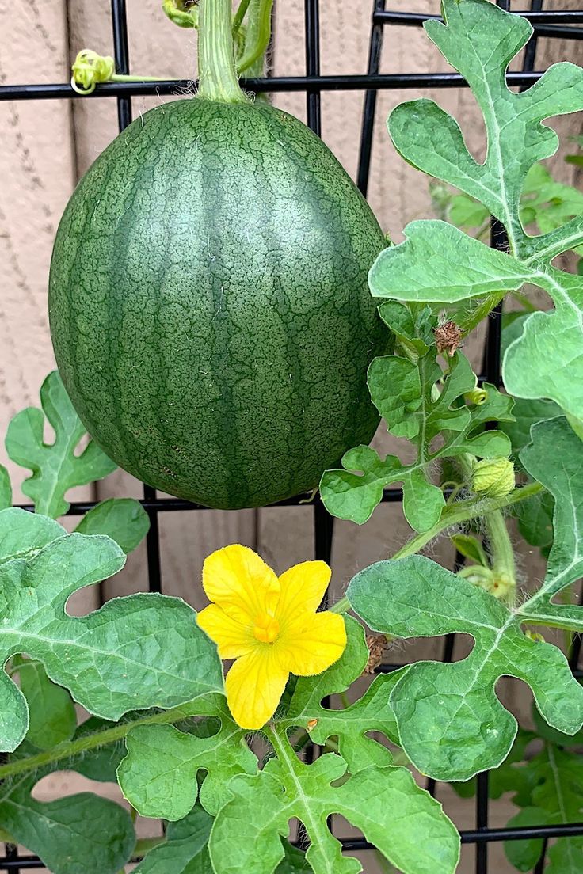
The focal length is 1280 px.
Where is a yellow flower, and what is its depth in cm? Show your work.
Position in the image: (268, 628)
Edge pixels: (255, 552), (269, 719)
Apparent size = sqrt((269 - 255)**2 + (719 - 552)**2) = 168 px
True size ~ 4.4 cm
Depth = focal length * true size / apparent size = 1280 * 4.4 / 168 = 33.5 cm
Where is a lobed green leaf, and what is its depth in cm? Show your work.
Position in the image: (57, 453)
Edge pixels: (47, 378), (64, 512)
Apparent size = sqrt((64 - 47)**2 + (512 - 378)**2) = 135 px
True size ~ 4.4 cm
Depth = focal length * true size / apparent size = 1280 * 4.4 / 135 = 41.7 cm
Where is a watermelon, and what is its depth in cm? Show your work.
Position in the image: (217, 303)
Edge pixels: (200, 97), (238, 506)
Apparent size = sqrt((238 - 200)**2 + (506 - 97)**2) = 411 px
True size ~ 10.9 cm
Depth = focal length * true size / apparent size = 1280 * 10.9 / 411 = 33.9 cm
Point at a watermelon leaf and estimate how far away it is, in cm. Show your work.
Position in the image: (230, 754)
Edge pixels: (123, 788), (395, 680)
Apparent size = sqrt((395 - 123)**2 + (788 - 680)**2) = 293 px
True size ~ 7.5 cm
Depth = focal length * true size / apparent size = 1280 * 7.5 / 293 = 32.8 cm
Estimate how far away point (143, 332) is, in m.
0.34
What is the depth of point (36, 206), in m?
0.47
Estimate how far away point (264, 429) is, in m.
0.34
